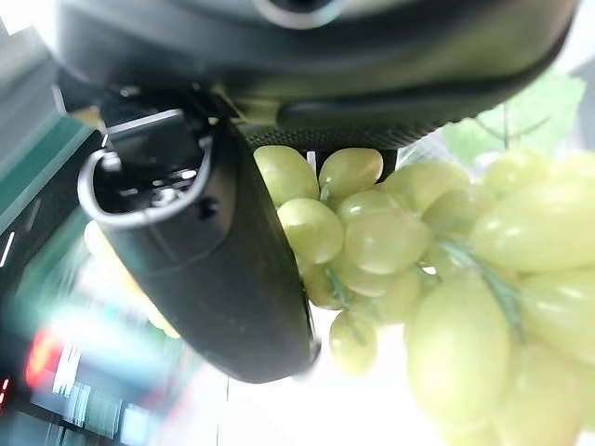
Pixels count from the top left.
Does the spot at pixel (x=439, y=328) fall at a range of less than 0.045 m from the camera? no
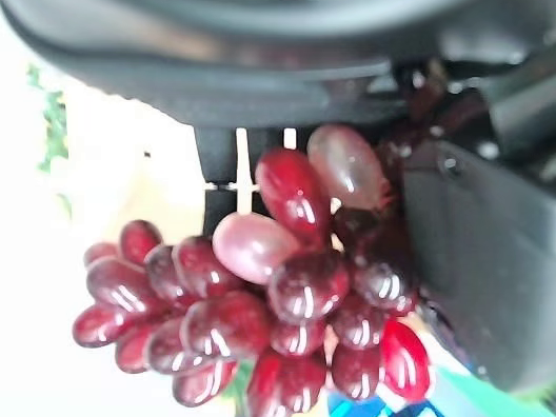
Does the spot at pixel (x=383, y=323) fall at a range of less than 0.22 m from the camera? yes
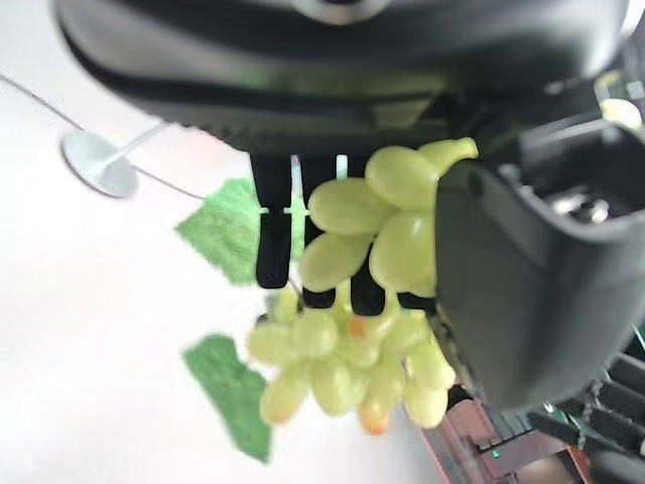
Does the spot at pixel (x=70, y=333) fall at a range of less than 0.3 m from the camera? no
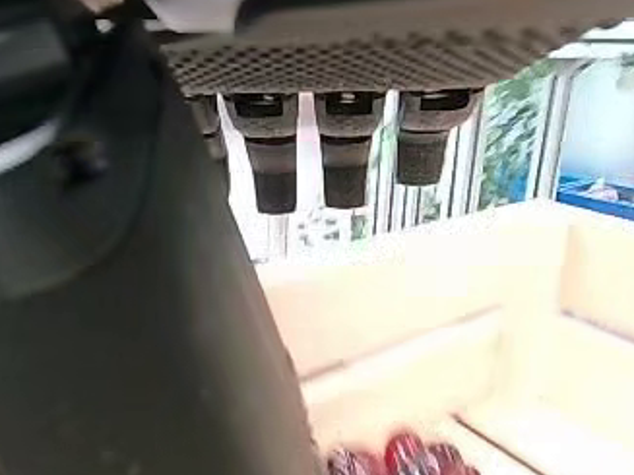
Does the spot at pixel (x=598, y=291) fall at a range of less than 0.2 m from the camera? no
